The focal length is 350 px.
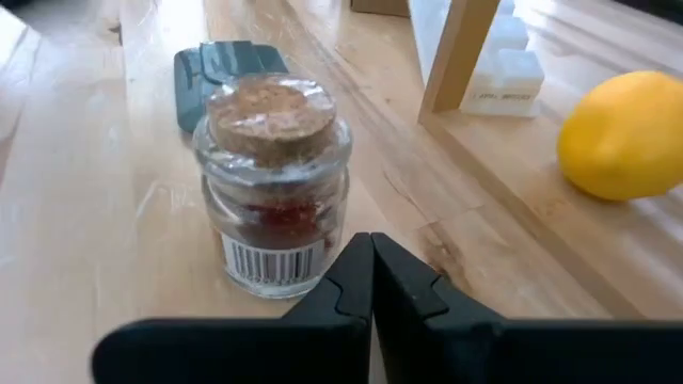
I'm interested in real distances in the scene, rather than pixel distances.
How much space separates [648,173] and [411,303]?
126 mm

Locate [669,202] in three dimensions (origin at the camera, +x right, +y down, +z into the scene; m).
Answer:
(0.155, 0.005, 0.162)

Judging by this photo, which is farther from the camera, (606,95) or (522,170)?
(522,170)

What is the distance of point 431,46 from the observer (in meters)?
0.206

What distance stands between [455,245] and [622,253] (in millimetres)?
69

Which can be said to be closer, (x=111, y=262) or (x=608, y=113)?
(x=111, y=262)

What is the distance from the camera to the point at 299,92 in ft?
0.309

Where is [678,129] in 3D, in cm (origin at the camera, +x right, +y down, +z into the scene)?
(12.6, -2.3, 12.8)

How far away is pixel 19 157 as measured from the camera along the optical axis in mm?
144

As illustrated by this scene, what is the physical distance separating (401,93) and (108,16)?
225 millimetres

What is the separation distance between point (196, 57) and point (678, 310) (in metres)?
0.254

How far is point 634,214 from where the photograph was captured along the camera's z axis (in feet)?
0.501

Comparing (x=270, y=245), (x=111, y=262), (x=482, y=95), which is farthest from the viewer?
(x=482, y=95)

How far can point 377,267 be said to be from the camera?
0.085 meters

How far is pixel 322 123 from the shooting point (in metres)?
0.085

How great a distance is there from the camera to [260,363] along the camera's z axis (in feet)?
0.114

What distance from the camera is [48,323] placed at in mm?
99
